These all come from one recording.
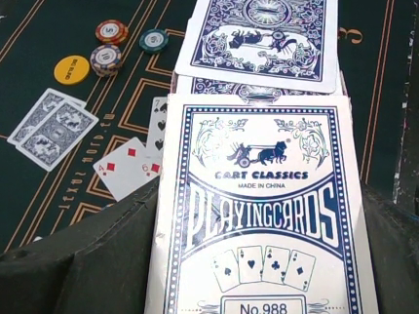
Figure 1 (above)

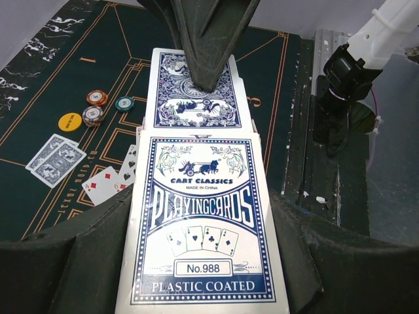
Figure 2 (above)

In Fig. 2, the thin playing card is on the left.
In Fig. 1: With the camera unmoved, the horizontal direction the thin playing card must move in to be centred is right.
